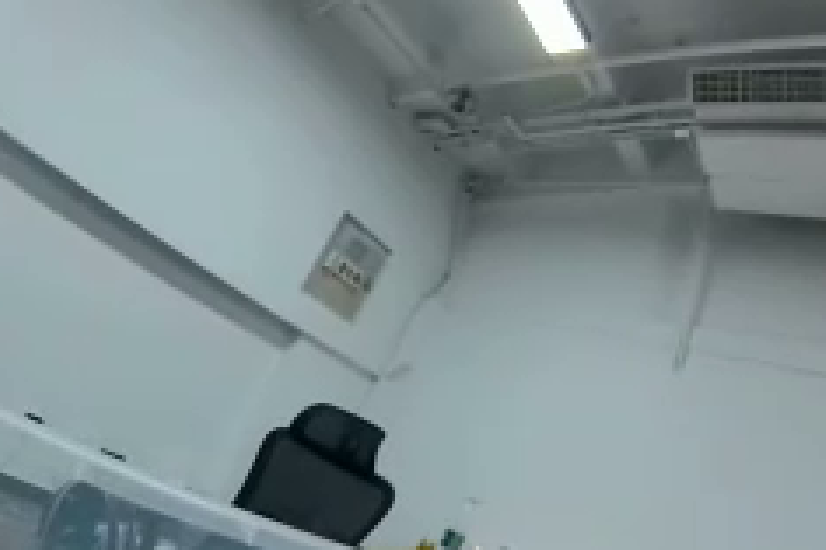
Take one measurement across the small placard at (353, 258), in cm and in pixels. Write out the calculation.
True size ≈ 57.0 cm
Edge pixels: (326, 308), (370, 228)
Size in the image = √((370 − 326)² + (308 − 228)²) = 91 px
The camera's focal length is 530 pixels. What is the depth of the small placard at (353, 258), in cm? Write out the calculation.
Depth = focal length × true size / size in the image = 530 × 57.0 / 91 = 332.0 cm
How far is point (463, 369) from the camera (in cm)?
320.4
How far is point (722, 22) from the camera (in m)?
2.155
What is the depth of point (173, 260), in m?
2.530
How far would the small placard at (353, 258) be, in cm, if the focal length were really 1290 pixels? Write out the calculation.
Depth = focal length × true size / size in the image = 1290 × 57.0 / 91 = 808.0 cm
